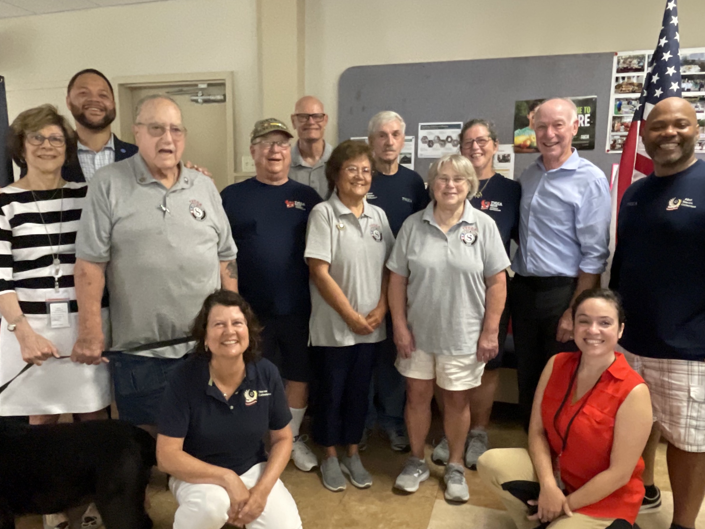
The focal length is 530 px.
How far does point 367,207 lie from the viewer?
2.27 metres

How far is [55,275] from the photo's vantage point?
6.26 feet

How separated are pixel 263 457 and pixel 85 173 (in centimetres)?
141

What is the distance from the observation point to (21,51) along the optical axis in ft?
15.0

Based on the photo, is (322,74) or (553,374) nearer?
(553,374)

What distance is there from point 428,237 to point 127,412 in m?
1.34

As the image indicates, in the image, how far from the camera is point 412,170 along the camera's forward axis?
128 inches

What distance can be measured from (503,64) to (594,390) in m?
2.39

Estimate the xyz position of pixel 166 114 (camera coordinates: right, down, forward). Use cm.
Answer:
(-63, -50, 186)

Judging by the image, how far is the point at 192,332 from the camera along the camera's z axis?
1.74 m

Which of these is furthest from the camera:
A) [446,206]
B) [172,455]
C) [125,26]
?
[125,26]

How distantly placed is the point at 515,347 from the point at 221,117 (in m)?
2.92

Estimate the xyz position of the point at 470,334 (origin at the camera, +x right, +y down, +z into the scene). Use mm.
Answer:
(482, 287, 2155)

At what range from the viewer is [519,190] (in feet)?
8.13

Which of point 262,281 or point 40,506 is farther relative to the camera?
point 262,281

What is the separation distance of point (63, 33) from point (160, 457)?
13.4ft

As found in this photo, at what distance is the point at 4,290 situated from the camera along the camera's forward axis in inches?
73.3

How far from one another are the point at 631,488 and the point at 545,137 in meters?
1.40

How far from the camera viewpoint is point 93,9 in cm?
434

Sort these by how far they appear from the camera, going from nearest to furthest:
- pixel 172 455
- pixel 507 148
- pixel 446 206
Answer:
1. pixel 172 455
2. pixel 446 206
3. pixel 507 148

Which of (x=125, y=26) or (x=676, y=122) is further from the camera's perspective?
(x=125, y=26)

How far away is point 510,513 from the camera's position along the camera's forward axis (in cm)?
196

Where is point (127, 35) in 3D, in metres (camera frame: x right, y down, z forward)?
(-1.73, -1.76, 4.27)
